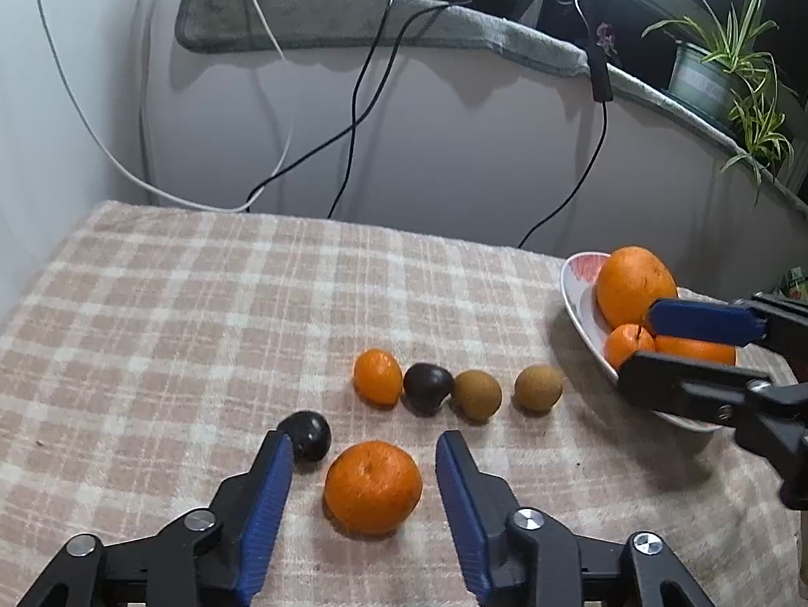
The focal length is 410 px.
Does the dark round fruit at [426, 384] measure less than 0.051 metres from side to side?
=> Yes
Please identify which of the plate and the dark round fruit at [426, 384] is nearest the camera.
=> The dark round fruit
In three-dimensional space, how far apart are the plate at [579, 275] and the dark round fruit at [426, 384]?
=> 0.176 metres
